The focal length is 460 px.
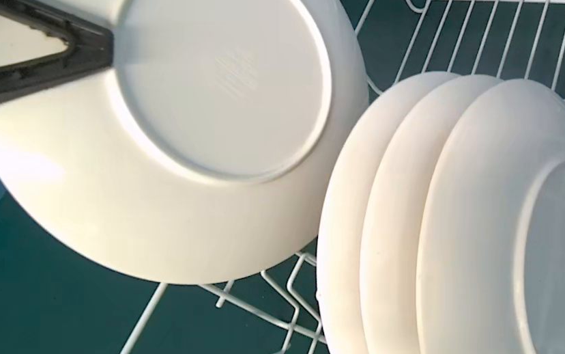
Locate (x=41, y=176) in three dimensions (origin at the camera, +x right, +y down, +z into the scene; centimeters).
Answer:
(-8.8, -0.2, 21.4)

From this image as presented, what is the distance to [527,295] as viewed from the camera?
19.6 centimetres

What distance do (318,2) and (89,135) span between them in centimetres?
12.6

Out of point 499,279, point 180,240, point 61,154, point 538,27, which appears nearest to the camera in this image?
point 499,279

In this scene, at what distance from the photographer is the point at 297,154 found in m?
0.242

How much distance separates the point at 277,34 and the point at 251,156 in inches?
2.40

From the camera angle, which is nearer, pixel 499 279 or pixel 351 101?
pixel 499 279

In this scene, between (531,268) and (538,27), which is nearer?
(531,268)

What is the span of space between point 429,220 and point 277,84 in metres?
0.104

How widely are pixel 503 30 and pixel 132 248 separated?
1.217 ft

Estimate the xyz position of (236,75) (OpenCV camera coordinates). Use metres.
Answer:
(-0.020, -0.048, 0.239)

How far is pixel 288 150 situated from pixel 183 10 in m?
0.078

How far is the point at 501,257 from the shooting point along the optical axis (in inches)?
7.51

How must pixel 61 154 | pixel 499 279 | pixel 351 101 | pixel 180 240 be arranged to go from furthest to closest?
pixel 351 101 > pixel 180 240 > pixel 61 154 > pixel 499 279

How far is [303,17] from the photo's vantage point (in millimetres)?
247

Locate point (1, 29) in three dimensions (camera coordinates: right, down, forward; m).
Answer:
(-0.101, -0.054, 0.208)

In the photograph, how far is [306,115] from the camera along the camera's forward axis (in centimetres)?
24.6

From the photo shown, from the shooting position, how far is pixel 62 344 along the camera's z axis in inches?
21.90

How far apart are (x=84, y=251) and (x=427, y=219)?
0.146 m

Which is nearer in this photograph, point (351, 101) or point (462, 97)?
point (462, 97)

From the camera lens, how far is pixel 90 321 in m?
0.549

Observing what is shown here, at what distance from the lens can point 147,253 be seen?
0.234 meters

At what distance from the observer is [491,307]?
0.619ft
